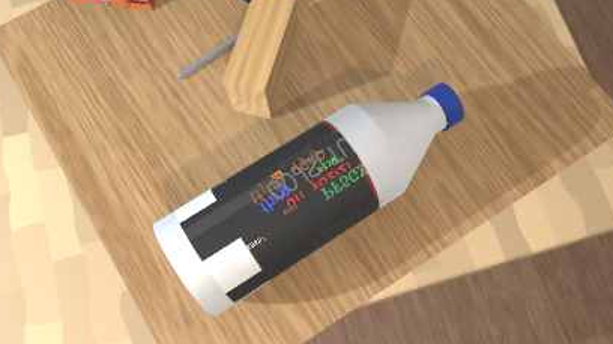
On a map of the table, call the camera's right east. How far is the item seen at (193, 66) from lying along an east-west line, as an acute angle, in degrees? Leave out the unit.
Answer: 38
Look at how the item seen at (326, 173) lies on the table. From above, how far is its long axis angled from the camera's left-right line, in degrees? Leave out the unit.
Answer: 33
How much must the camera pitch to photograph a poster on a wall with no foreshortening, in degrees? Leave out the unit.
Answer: 70
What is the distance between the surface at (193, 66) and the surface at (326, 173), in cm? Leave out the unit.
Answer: 16.2
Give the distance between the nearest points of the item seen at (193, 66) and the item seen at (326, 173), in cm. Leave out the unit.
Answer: 10.7
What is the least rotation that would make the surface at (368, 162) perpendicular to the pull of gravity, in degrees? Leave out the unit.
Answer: 24
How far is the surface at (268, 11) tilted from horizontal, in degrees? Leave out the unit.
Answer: 0
